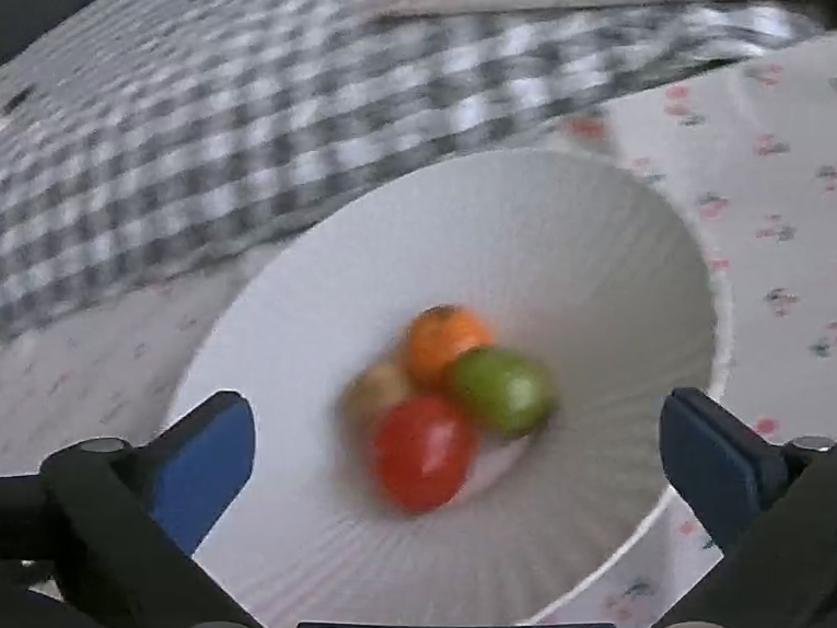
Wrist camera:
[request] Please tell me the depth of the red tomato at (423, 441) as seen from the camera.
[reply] 256 millimetres from the camera.
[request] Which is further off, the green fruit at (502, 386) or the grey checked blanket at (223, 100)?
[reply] The grey checked blanket is farther.
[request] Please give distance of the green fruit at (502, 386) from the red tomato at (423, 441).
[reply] Roughly 31 millimetres in a straight line.
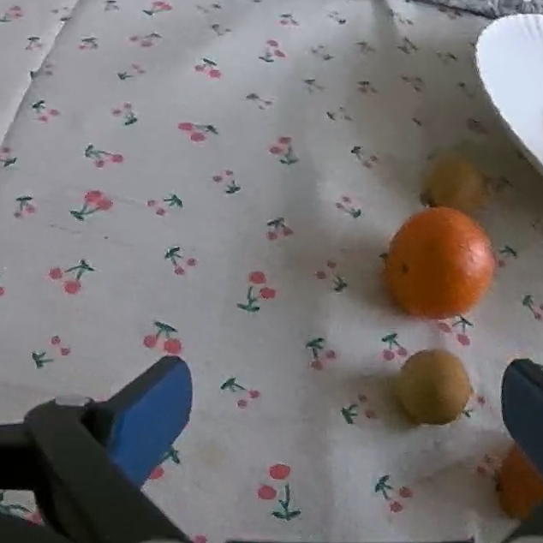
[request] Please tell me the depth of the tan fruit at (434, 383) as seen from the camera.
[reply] 209 millimetres from the camera.
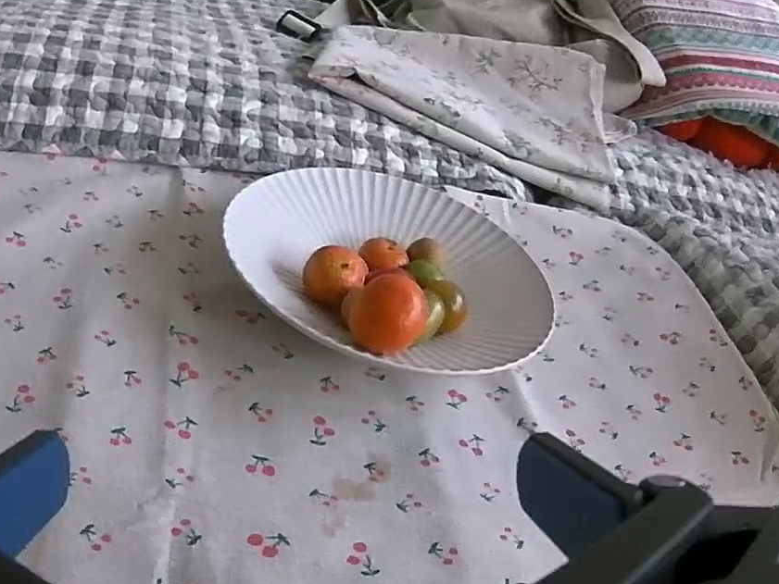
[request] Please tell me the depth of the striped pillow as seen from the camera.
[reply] 670 millimetres from the camera.
